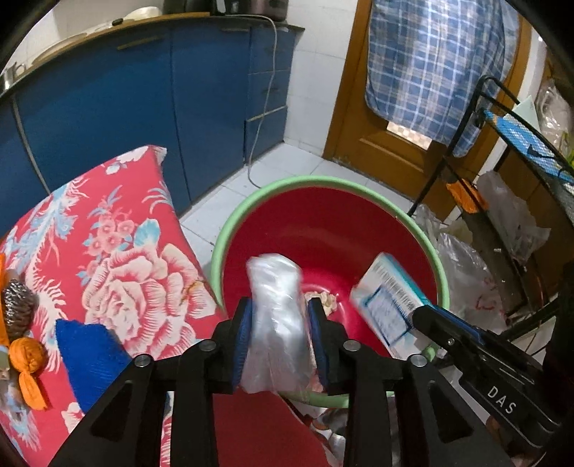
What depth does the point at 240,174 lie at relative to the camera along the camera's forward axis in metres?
1.10

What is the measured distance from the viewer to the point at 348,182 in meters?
0.26

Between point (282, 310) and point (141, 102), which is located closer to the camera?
point (282, 310)

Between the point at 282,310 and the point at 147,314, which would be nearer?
the point at 282,310

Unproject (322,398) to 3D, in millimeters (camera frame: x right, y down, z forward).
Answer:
(31, 119, 142)

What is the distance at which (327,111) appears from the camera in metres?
1.07

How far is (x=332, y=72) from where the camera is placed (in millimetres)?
879

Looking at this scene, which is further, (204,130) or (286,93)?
(286,93)

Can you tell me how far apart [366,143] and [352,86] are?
340mm

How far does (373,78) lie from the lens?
779 mm

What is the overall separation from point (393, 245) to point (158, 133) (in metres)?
0.71

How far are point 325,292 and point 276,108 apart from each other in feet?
3.55

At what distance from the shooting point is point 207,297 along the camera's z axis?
0.484 feet

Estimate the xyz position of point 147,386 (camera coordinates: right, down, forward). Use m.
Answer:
(-0.044, 0.046, 0.052)

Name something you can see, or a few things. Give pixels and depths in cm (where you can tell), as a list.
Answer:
- carton (387, 302): 16.2 cm
- crumpled paper ball (325, 300)
- steel scourer (18, 302)
- crumpled clear plastic bag (276, 287)
- red floral cloth (118, 252): 15.9 cm
- blue cloth (90, 352)

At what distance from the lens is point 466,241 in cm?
48.3

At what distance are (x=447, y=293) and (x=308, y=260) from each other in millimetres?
252

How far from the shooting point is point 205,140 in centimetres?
77.2
